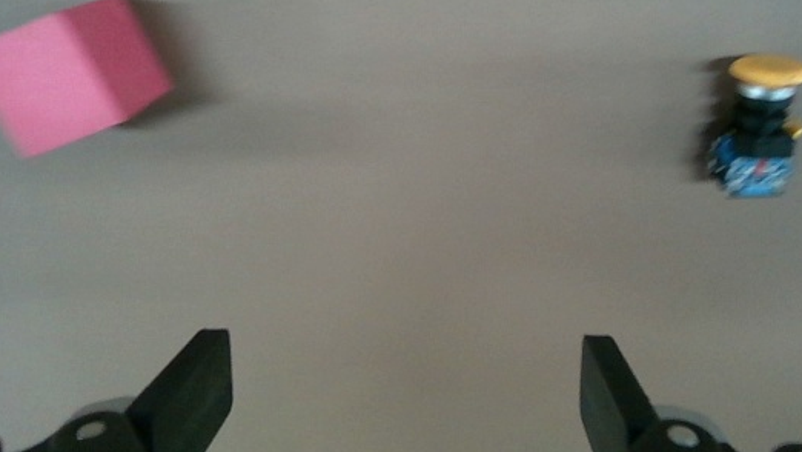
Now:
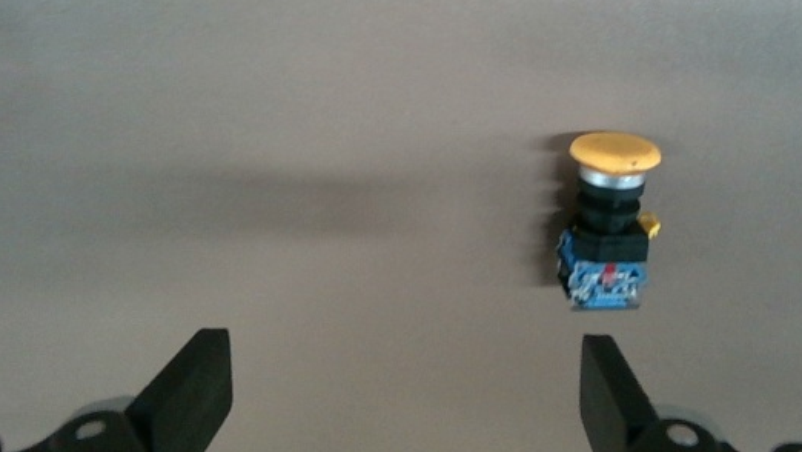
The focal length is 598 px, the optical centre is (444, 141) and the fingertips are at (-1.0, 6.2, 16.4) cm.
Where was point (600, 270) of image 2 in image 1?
[753, 165]
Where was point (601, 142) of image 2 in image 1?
[758, 63]
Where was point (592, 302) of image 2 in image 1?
[744, 191]
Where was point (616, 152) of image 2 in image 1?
[771, 71]
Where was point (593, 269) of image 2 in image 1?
[748, 164]
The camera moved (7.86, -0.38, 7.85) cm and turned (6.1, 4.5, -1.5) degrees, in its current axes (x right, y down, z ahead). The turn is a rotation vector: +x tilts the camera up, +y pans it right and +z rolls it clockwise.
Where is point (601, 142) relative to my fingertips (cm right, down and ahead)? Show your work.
Match in image 1: (758, 63)
Lens distortion: small
Corrected for the turn = (758, 63) rotated by (-6.1, -4.5, 1.5) degrees = (699, 136)
Parallax in x = 699 - 601 = 98 px
Pixels from centre = 699 - 444 = 255 px
Depth = (focal length × move right - pixels from centre × move ahead) / parallax = (598 × 7.86 - 255 × 7.85) / 98 = (4700.28 - 2001.75) / 98 = 2698.53 / 98 = 27.5 cm
Right of the camera = (x - centre x) × depth / focal length = (601 - 444) × 27.5 / 598 = 7.2 cm
Down from the camera = (y - centre y) × depth / focal length = (142 - 141) × 27.5 / 598 = 0.0 cm
From the fingertips = (right, down, depth) - fingertips = (7.2, 0.0, 27.5) - (-1.0, 6.2, 16.4) = (8.2, -6.2, 11.1) cm
Between the fingers? no
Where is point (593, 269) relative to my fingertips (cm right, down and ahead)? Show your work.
Match in image 1: (748, 164)
Lens distortion: small
Corrected for the turn = (748, 164) rotated by (-6.1, -4.5, 1.5) degrees = (692, 233)
Parallax in x = 692 - 593 = 99 px
Pixels from centre = 692 - 444 = 248 px
Depth = (focal length × move right - pixels from centre × move ahead) / parallax = (598 × 7.86 - 248 × 7.85) / 99 = (4700.28 - 1946.8) / 99 = 2753.48 / 99 = 27.8 cm
Right of the camera = (x - centre x) × depth / focal length = (593 - 444) × 27.8 / 598 = 6.9 cm
Down from the camera = (y - centre y) × depth / focal length = (269 - 141) × 27.8 / 598 = 6.0 cm
From the fingertips = (right, down, depth) - fingertips = (6.9, 6.0, 27.8) - (-1.0, 6.2, 16.4) = (7.9, -0.2, 11.4) cm
Between the fingers? no
